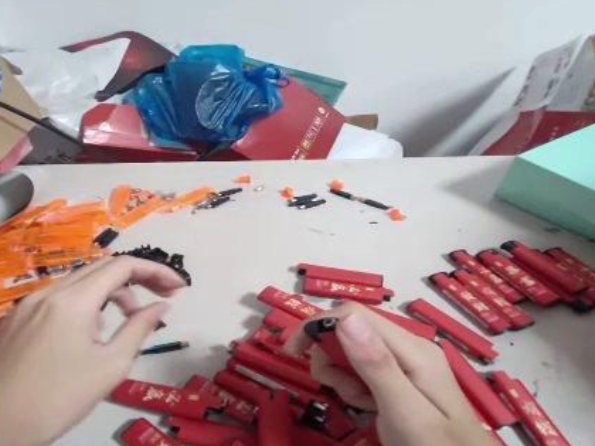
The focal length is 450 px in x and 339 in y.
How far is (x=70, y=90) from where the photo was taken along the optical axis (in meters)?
0.71

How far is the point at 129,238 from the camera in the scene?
444 mm

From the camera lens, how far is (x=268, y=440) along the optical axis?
268mm

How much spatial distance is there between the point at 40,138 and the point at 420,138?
940 mm

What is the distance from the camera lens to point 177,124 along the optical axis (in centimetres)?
75.2

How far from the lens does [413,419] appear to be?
0.692 feet

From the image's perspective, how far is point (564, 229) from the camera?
0.51 m

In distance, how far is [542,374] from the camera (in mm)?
363

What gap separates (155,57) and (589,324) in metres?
0.88

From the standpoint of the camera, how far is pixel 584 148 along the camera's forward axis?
19.84 inches

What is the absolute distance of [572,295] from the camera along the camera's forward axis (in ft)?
1.37

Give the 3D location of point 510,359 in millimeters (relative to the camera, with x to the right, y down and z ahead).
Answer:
(158, 135, 369)

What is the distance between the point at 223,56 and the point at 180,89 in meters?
0.15

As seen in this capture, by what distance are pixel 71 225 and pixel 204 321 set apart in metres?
0.20

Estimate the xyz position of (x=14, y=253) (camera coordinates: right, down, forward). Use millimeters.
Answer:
(-271, 38, 407)

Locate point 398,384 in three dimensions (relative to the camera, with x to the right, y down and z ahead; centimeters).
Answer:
(4.4, 9.5, 21.6)
